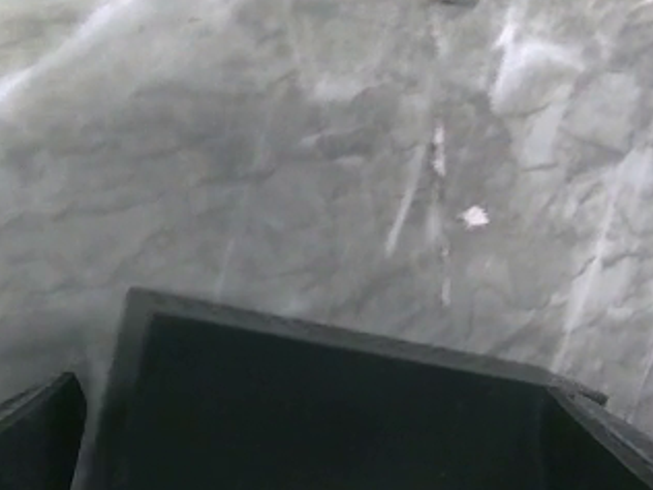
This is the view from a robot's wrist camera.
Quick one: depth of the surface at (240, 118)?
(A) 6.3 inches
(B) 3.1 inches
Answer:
(A) 6.3 inches
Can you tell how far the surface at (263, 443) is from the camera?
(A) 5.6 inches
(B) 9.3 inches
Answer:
(A) 5.6 inches
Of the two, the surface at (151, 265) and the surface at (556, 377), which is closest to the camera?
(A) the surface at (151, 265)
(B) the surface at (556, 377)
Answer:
(A) the surface at (151, 265)
